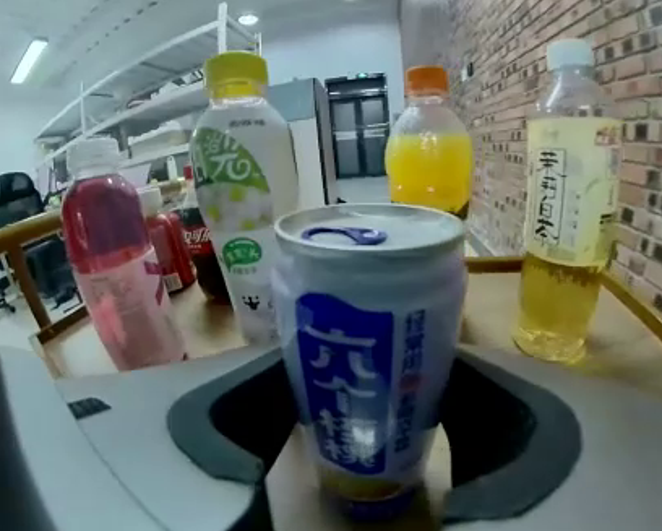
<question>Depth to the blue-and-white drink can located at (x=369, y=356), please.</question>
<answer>7.1 centimeters.</answer>
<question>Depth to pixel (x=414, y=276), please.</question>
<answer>6.3 centimeters.</answer>
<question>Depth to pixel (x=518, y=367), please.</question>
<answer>6.9 centimeters.</answer>
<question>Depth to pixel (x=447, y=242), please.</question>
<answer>6.5 centimeters.</answer>
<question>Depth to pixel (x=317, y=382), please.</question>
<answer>8.3 centimeters.</answer>
